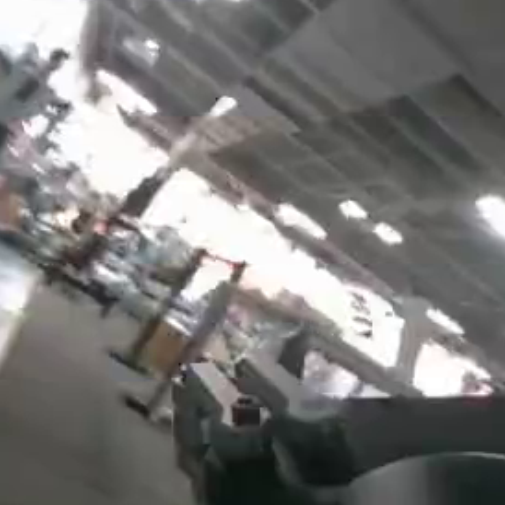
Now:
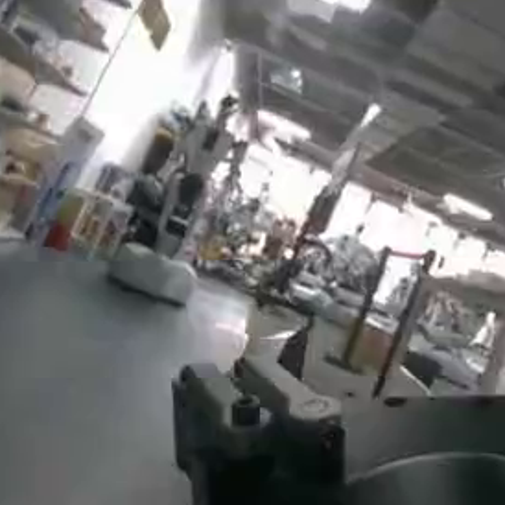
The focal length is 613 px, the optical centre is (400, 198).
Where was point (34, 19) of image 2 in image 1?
out of view
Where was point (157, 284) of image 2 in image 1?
out of view
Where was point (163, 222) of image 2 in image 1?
out of view
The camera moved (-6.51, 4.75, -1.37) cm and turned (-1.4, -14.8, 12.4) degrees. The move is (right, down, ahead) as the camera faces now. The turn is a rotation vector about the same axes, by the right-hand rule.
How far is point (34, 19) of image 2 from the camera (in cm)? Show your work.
Match in image 1: out of view, so can't triangulate
Estimated depth ≈ 353.5 cm
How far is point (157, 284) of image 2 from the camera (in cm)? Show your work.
Match in image 1: out of view, so can't triangulate
Estimated depth ≈ 448.5 cm
